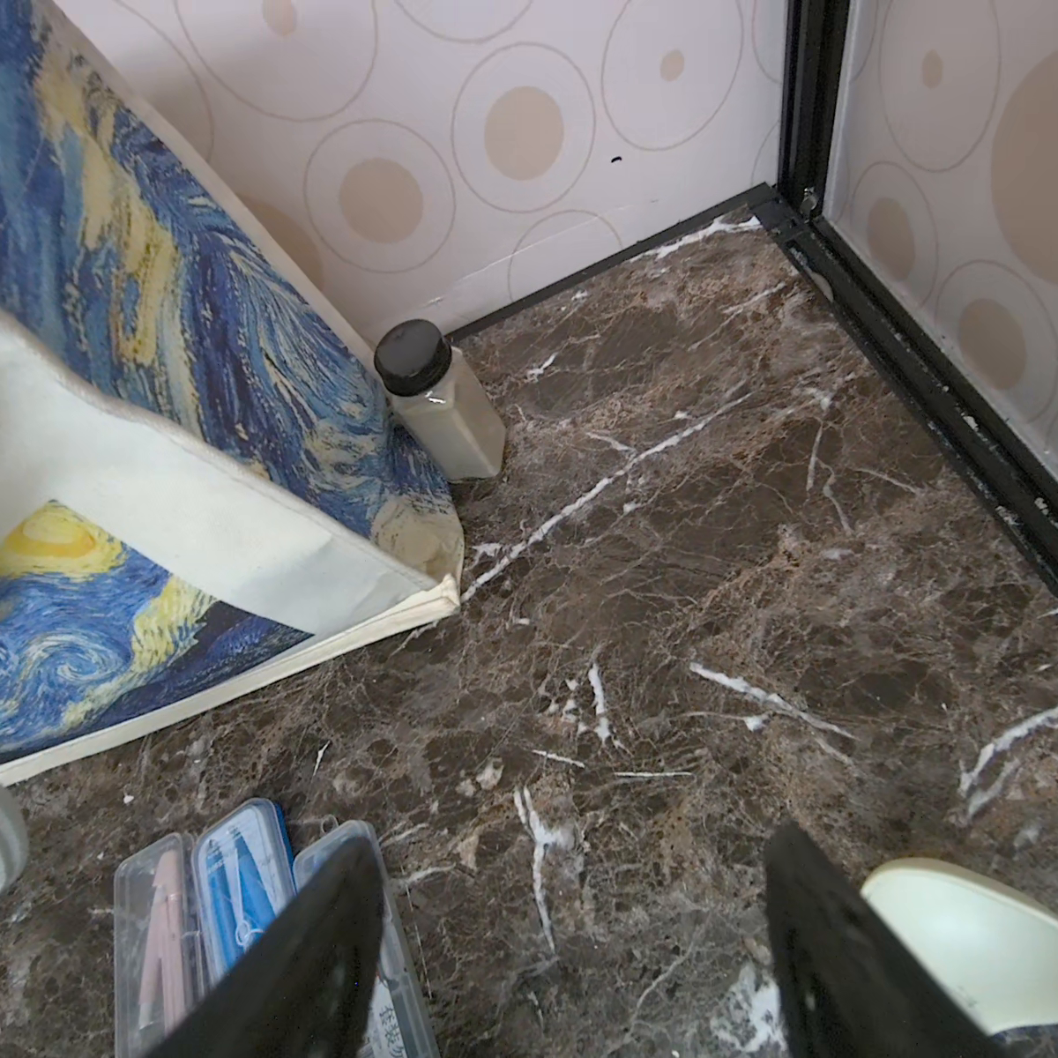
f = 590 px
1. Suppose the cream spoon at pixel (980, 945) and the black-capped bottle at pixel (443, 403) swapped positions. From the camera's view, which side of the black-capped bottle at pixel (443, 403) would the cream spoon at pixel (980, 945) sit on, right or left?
left
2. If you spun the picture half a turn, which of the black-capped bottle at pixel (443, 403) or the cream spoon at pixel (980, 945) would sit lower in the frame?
the black-capped bottle
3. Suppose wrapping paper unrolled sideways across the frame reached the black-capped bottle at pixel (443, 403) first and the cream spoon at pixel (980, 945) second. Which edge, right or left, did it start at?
left
